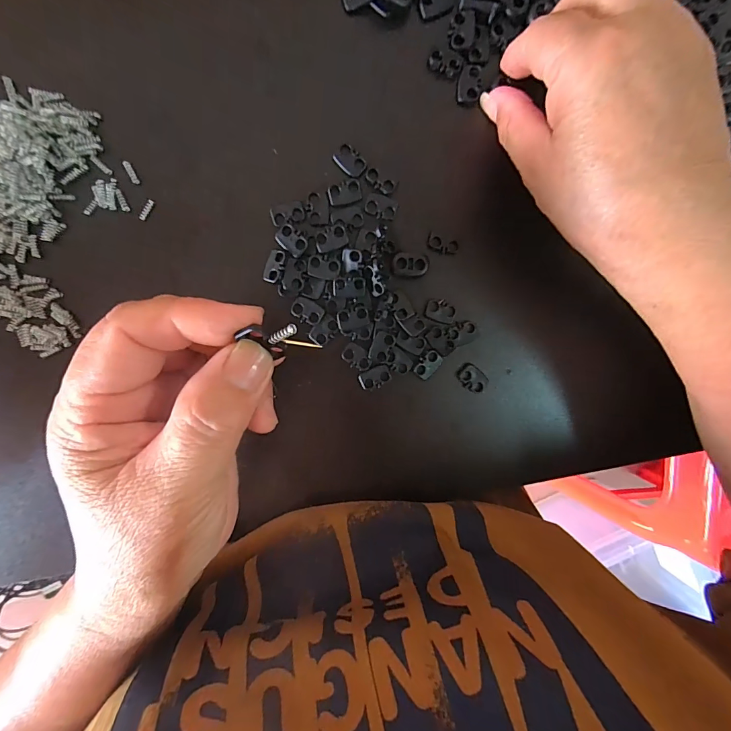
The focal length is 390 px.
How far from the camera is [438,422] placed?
312mm

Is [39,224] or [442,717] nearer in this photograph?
[442,717]

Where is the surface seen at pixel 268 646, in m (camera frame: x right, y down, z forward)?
(-0.044, 0.126, 0.174)

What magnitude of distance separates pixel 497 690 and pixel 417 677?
1.21 inches

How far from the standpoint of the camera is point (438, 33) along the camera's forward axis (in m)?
0.21

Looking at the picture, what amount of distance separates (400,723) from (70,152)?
300 mm

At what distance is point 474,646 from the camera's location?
6.27 inches

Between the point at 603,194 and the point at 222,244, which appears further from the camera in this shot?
the point at 222,244

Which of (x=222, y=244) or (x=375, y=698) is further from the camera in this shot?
(x=222, y=244)

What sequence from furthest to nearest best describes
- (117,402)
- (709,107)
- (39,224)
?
(39,224) → (709,107) → (117,402)

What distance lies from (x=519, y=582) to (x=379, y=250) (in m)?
0.18

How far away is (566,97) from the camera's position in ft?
0.49

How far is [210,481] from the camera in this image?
128 millimetres

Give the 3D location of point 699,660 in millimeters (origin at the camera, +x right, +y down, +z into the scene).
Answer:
(134, 119, 156)

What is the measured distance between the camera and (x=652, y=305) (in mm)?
162

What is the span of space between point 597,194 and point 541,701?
19.2 centimetres

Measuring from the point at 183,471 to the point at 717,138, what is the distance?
0.23 metres

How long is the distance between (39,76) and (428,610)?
0.38m

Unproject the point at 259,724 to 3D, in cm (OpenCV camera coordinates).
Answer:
(-4.2, 14.2, 15.4)

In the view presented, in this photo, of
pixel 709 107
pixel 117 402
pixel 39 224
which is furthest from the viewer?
pixel 39 224

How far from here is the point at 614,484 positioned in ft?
3.46

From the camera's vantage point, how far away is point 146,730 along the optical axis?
5.97 inches

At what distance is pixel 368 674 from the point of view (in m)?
0.16
